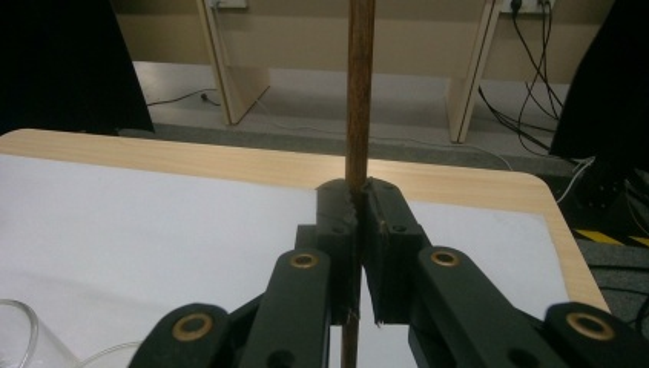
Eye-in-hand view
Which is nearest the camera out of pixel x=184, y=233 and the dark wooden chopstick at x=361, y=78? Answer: The dark wooden chopstick at x=361, y=78 is closer to the camera.
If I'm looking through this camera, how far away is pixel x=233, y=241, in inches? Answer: 12.4 inches from the camera.
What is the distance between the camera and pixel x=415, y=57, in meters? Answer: Approximately 1.463 meters.
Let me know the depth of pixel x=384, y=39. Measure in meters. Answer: It's roughly 1.431 meters from the lens.
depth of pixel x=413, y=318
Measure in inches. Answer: That's 3.0 inches.
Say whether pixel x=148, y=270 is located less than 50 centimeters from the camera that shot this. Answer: yes
